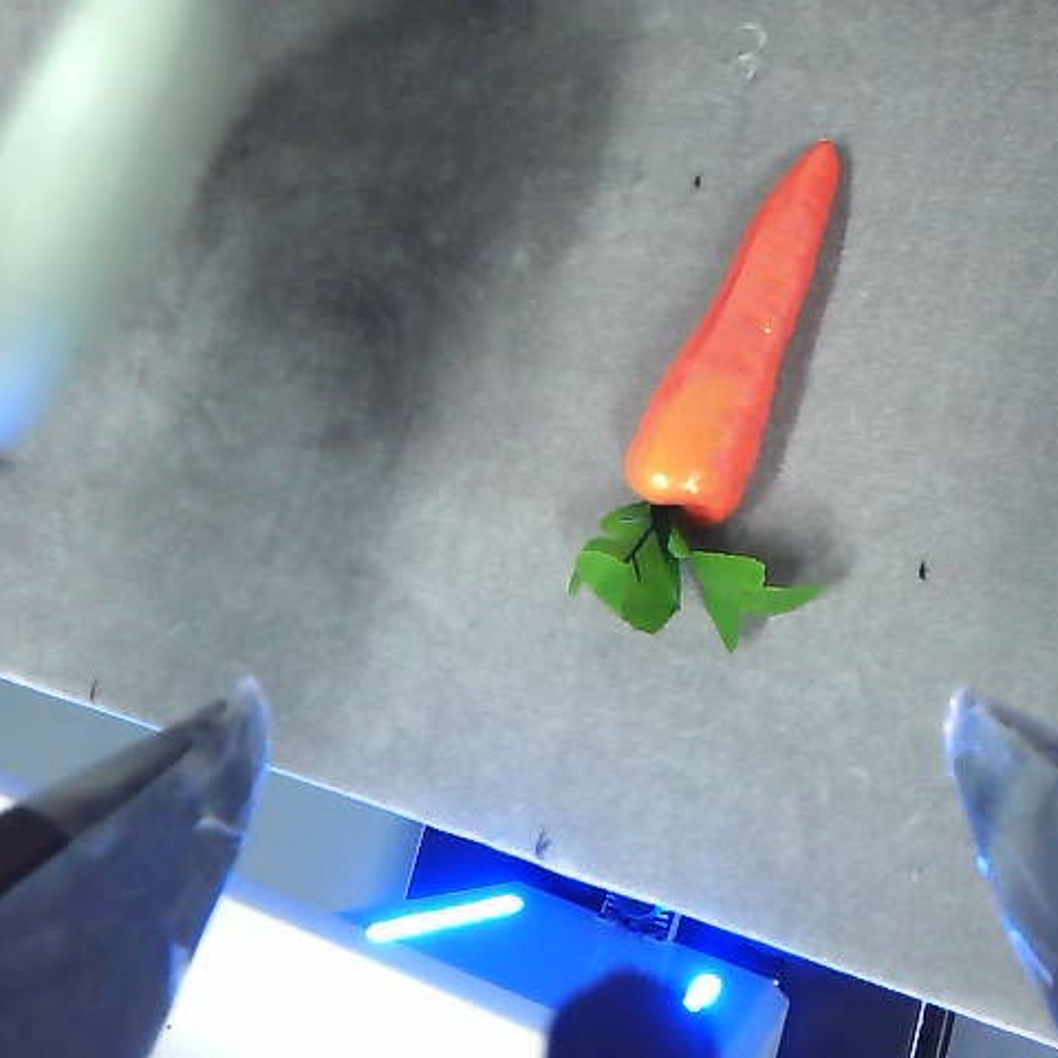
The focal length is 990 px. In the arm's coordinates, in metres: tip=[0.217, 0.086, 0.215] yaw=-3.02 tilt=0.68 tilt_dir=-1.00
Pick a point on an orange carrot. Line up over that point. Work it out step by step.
Orange carrot: at (693, 452)
Spot straight below the gripper: (819, 743)
Gap right in the image: about -0.032 m
Gap up in the image: about 0.092 m
Image right, in the arm's axes = (cos(yaw), sin(yaw)) = (cos(-3.02), sin(-3.02)) = (-0.993, -0.121)
Image up, in the arm's axes = (-sin(yaw), cos(yaw)) = (0.121, -0.993)
Move = gap right * image right + gap up * image up = -0.032 * (-0.993, -0.121) + 0.092 * (0.121, -0.993) = (0.043, -0.087) m
Target = tip + move = (0.217, 0.086) + (0.043, -0.087) = (0.260, -0.001) m
Length of the move = sqrt(0.043^2 + (-0.087)^2) = 0.097 m
Lined up already (within 0.02 m)? 0.097 >= 0.02, so no
